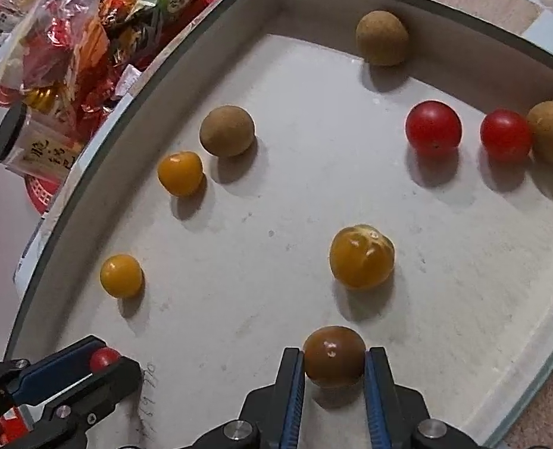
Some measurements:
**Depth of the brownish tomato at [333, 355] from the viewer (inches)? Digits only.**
4.3

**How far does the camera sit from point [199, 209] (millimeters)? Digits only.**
174

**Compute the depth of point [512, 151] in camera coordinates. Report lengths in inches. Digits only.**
4.4

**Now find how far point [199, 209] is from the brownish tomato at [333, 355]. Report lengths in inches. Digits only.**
3.8

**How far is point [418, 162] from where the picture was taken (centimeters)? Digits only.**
13.8

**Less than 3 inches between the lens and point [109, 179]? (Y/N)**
N

